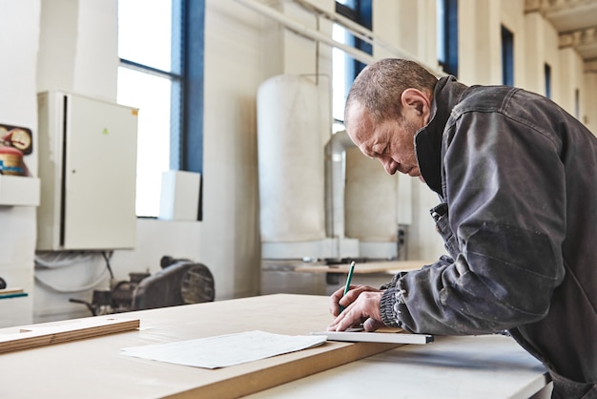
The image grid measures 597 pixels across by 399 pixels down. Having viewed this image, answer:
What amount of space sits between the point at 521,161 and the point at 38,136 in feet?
9.24

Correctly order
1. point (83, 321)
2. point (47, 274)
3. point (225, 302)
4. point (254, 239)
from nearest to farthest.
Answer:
1. point (83, 321)
2. point (225, 302)
3. point (47, 274)
4. point (254, 239)

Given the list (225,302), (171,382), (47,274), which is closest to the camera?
(171,382)

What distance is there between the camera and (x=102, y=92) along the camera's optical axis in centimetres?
361

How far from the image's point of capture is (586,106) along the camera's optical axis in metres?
12.8

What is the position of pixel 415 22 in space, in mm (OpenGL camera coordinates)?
(1295, 1961, -6445)

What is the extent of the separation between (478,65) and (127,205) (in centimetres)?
616

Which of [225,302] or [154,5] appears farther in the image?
[154,5]

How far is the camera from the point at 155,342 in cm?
131

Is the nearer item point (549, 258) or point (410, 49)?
point (549, 258)

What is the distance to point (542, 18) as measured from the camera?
9.95m

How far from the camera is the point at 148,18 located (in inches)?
168

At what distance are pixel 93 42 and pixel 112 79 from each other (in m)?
0.24

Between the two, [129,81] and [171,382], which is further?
[129,81]

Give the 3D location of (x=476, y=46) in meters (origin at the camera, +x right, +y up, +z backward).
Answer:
(2.49, 2.15, -8.15)

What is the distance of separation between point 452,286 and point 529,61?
9.88 m

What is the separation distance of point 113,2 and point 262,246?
2.01 metres

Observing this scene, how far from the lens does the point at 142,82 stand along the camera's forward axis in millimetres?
4141

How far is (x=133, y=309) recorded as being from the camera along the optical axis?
3195mm

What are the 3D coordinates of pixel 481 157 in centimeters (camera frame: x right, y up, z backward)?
(32, 7, -103)

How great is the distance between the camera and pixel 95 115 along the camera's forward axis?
327 cm

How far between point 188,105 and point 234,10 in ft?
2.83

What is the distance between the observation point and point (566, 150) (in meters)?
1.08
